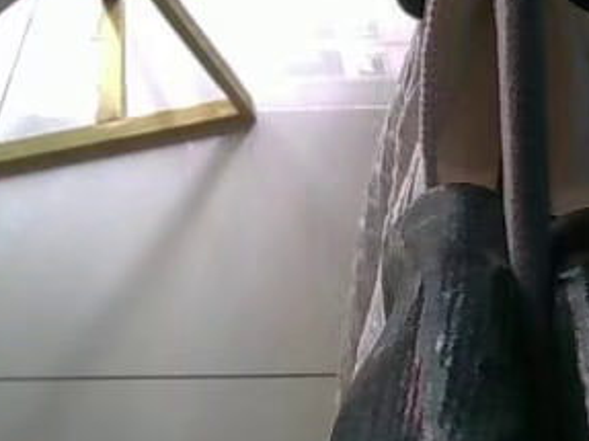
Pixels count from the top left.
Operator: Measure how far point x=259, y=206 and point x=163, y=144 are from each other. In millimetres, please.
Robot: around 150 millimetres
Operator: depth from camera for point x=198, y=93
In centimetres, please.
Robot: around 104.9 centimetres
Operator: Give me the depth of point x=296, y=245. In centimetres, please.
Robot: around 93.8 centimetres
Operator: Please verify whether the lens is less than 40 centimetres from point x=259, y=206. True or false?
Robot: false
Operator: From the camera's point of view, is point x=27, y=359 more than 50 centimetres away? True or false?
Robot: true
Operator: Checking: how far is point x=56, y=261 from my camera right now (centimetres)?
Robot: around 98.2 centimetres
